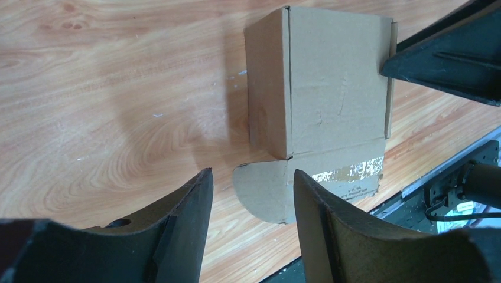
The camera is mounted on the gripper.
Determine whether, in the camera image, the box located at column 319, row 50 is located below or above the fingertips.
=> Above.
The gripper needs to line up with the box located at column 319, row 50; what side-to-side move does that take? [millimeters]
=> Right by 46 millimeters.
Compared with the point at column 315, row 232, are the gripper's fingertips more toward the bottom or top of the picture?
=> Top.
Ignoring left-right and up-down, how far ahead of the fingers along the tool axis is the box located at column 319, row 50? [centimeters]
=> 8.4 centimeters.
